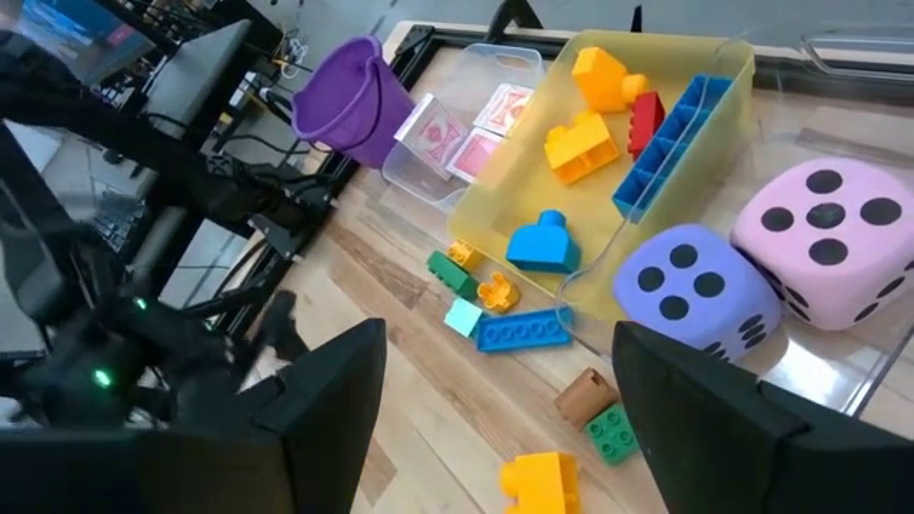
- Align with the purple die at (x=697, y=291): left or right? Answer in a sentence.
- That's right.
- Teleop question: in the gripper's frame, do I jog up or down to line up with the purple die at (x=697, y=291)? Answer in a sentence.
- Move down.
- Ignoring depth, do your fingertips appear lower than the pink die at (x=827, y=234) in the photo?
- Yes.
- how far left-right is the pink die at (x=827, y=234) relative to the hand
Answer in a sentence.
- My estimate is 7.9 inches right.
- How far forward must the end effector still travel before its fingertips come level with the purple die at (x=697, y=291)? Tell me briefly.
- Approximately 6.7 inches.
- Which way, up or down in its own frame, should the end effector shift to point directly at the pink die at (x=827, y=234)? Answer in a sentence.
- You'd move down.
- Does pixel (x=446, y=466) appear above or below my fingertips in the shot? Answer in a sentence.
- Pixel (x=446, y=466) appears below the fingertips in the shot.
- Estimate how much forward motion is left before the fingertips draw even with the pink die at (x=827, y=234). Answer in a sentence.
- I'd say 6.1 inches.
